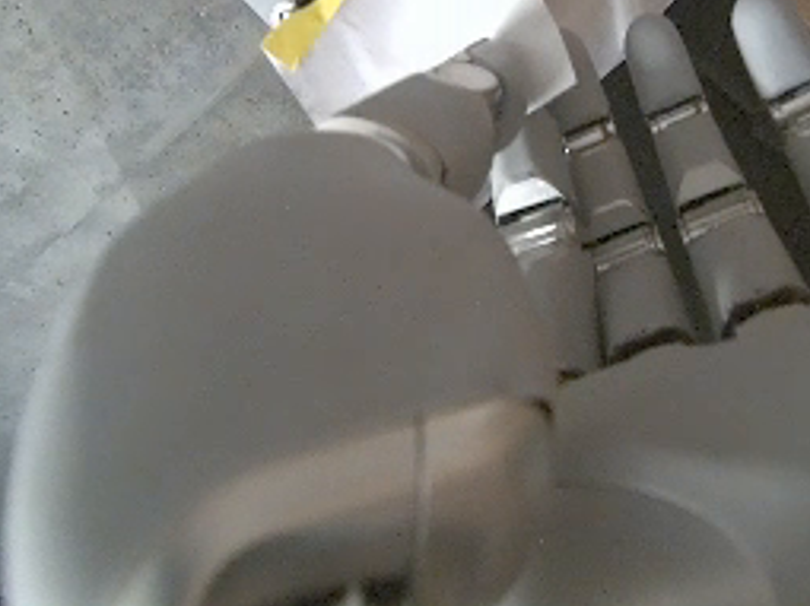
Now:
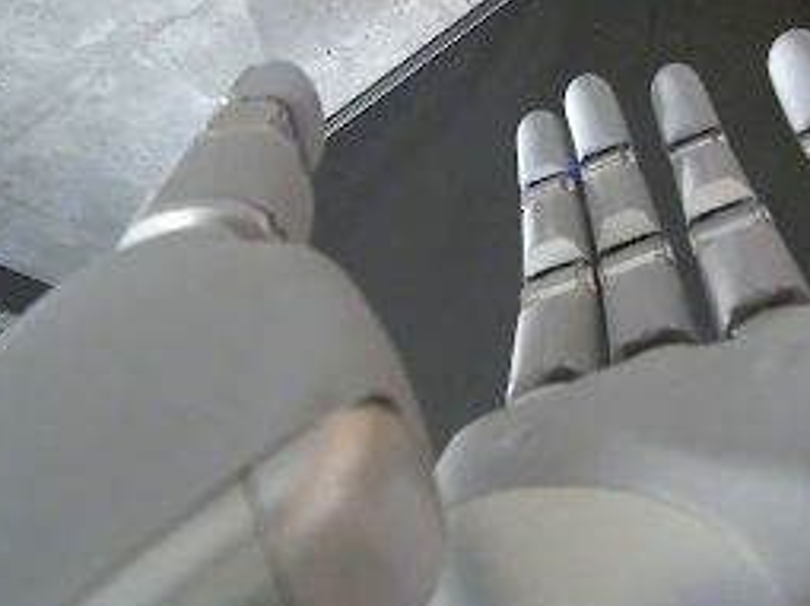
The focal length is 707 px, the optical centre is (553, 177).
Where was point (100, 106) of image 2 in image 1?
out of view
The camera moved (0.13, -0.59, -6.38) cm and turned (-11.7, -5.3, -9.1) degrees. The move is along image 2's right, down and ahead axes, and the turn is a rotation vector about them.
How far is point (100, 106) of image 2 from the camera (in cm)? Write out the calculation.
In image 1: out of view, so can't triangulate
Depth ≈ 112.0 cm
